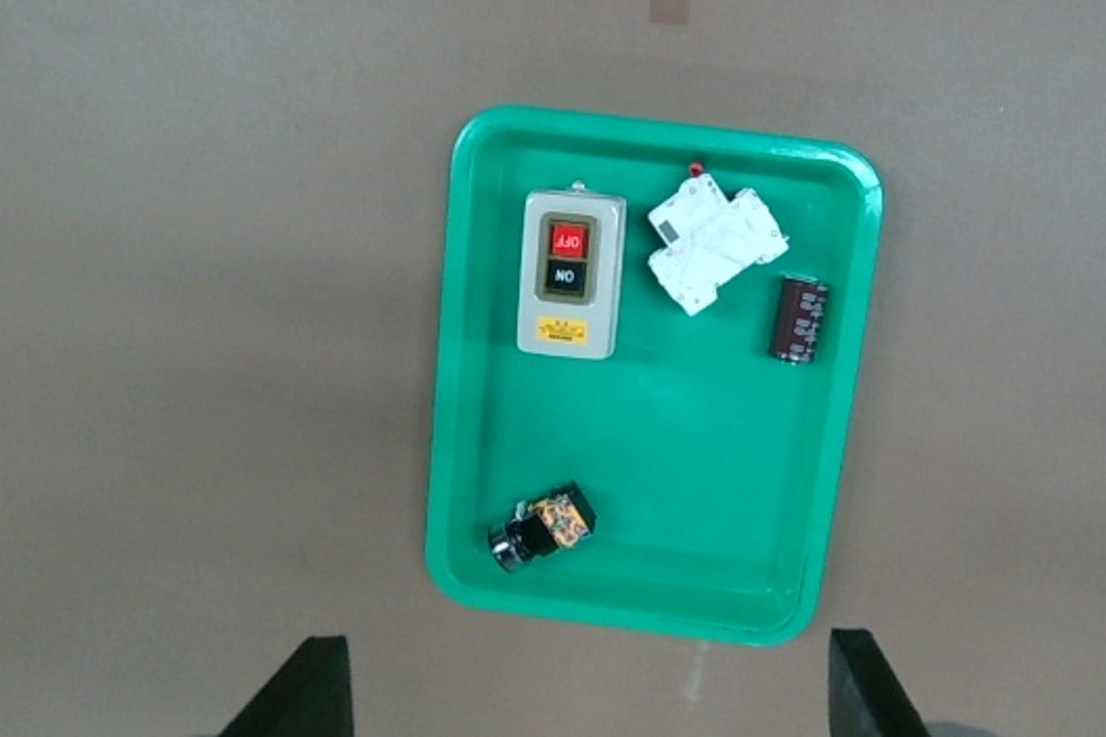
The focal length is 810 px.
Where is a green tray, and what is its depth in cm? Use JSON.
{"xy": [702, 447], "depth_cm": 54.6}
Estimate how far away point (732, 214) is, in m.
0.483
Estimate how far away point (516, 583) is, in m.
0.551
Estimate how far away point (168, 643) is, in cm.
60.1
